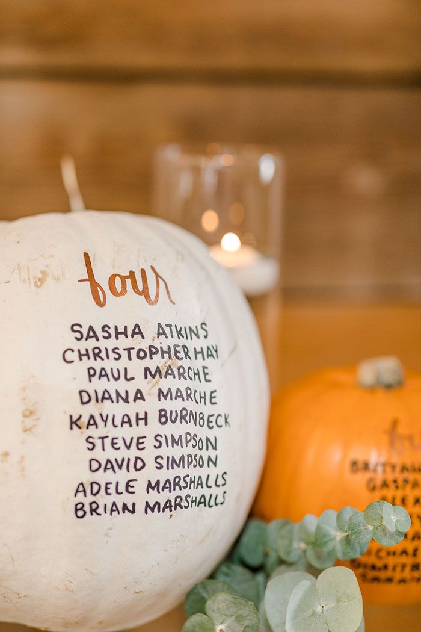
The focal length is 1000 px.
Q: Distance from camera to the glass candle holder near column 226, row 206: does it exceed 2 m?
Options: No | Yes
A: No
